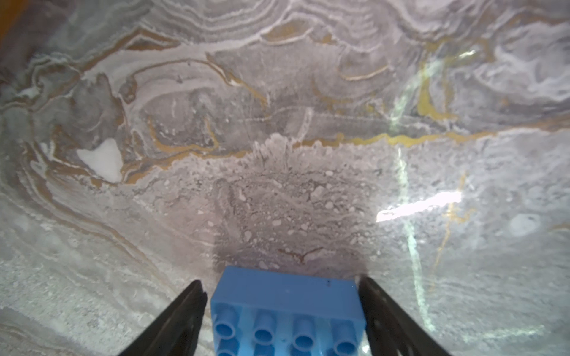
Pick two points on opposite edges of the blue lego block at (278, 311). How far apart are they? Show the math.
Physical span ≈ 6.2 cm
Opposite edges: (211, 311), (362, 311)
Apparent span = 362 - 211 = 151 px
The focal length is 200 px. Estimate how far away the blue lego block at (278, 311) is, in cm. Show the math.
Distance from the camera = focal length × physical span / apparent span = 200 × 6.2 / 151 = 8.2 cm
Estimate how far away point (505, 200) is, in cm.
7.7
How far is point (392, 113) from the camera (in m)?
0.071
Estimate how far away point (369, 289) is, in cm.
8.6
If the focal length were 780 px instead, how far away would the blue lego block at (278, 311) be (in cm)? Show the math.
Distance from the camera = focal length × physical span / apparent span = 780 × 6.2 / 151 = 32.0 cm
